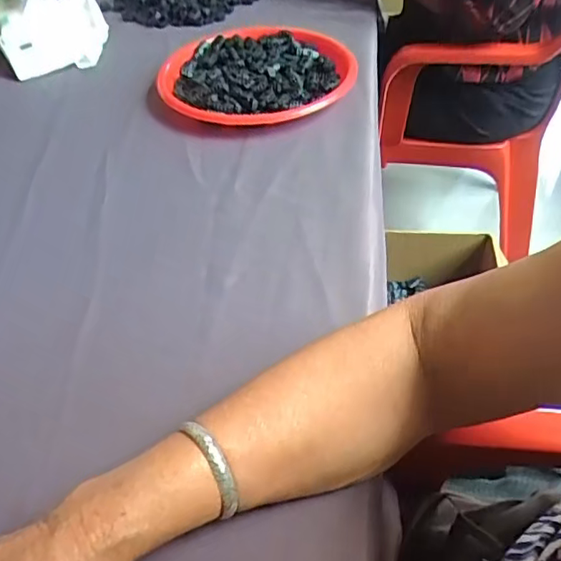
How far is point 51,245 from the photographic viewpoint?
0.496 meters

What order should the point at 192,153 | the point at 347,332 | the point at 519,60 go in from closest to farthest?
the point at 347,332 → the point at 192,153 → the point at 519,60

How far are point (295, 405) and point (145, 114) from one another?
0.454 m

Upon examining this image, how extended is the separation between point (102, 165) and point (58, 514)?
0.396 metres

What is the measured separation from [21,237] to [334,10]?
58.1cm

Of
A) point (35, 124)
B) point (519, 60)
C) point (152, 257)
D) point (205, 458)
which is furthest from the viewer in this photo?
point (519, 60)

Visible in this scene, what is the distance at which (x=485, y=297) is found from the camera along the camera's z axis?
0.300 metres

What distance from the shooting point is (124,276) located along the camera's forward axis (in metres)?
0.467

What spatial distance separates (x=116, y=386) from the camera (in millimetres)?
402

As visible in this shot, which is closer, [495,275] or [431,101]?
[495,275]

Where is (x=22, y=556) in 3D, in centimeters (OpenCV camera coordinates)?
(-11.3, 12.1, 24.7)

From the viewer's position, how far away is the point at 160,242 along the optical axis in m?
0.491

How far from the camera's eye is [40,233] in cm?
51.2

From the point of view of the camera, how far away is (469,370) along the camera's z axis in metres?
0.312

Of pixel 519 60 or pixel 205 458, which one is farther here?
pixel 519 60

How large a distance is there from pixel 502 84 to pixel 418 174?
44.6cm

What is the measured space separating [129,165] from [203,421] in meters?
0.357

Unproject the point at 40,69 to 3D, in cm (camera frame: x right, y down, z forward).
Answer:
(-30.9, -27.2, 72.4)

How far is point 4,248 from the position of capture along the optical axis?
49.4 centimetres

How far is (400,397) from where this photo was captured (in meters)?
0.316

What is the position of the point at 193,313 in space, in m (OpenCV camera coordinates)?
(-0.068, 0.026, 0.440)

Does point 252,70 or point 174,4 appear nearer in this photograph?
point 252,70

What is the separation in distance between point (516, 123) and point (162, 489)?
2.786 feet
